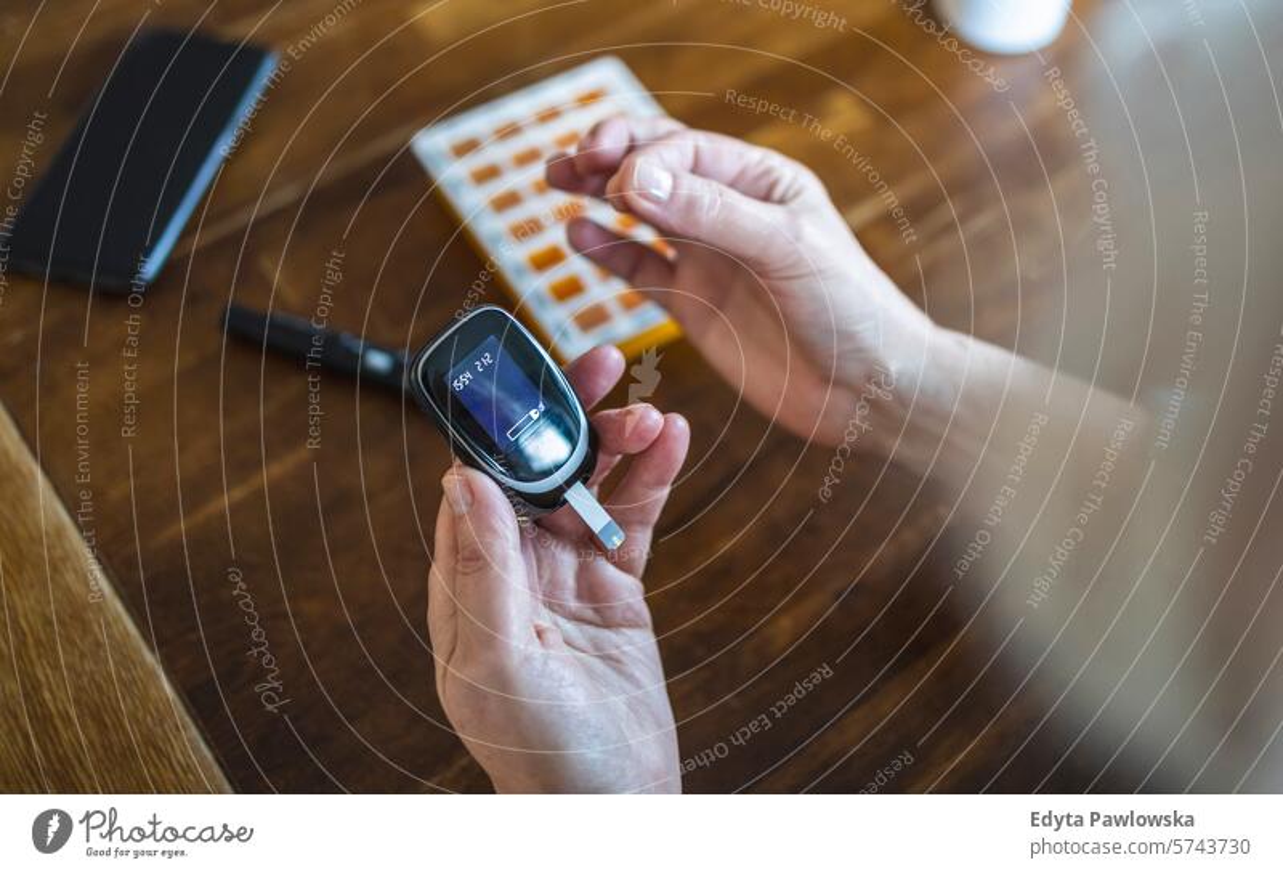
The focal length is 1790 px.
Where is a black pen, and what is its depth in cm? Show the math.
Location: (318, 345)
Endpoints: (223, 315), (404, 374)
Size in the image = √((404 - 223)² + (374 - 315)²) = 190 px
Physical size ≈ 7.4 cm
Distance from the camera = focal length · physical size / size in the image = 1790 · 7.4 / 190 = 69.7 cm
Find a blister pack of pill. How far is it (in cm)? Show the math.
Location: (539, 214)
Endpoints: (507, 95), (597, 342)
Size in the image = √((597 - 507)² + (342 - 95)²) = 263 px
Physical size ≈ 10.6 cm
Distance from the camera = focal length · physical size / size in the image = 1790 · 10.6 / 263 = 72.1 cm
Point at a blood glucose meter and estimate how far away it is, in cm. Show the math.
Location: (510, 416)
Endpoints: (446, 329), (616, 548)
Size in the image = √((616 - 446)² + (548 - 329)²) = 277 px
Physical size ≈ 9.6 cm
Distance from the camera = focal length · physical size / size in the image = 1790 · 9.6 / 277 = 62.0 cm
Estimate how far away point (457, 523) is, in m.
0.648
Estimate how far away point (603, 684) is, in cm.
64.4
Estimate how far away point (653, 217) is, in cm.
70.8
